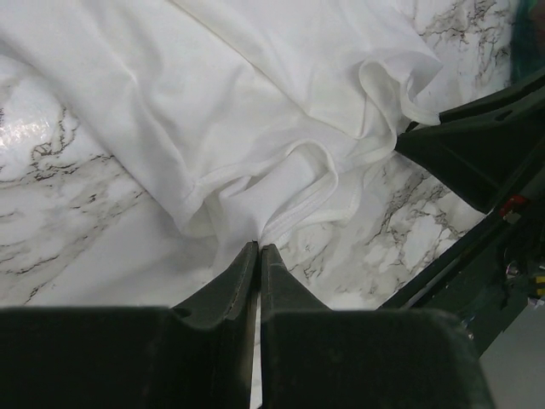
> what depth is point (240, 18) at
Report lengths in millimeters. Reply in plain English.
Point (240, 18) is at a depth of 163 mm.
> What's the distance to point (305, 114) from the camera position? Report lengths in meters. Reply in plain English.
The distance between the lens and point (305, 114) is 0.205 m.
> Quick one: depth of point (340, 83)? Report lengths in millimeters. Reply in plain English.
From the viewpoint of this photo, point (340, 83) is 213 mm away.
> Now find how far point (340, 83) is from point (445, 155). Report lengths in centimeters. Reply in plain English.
Straight-line distance, point (445, 155) to point (340, 83): 8.7 cm.
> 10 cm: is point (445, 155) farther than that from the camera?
Yes
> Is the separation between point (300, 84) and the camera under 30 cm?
Yes
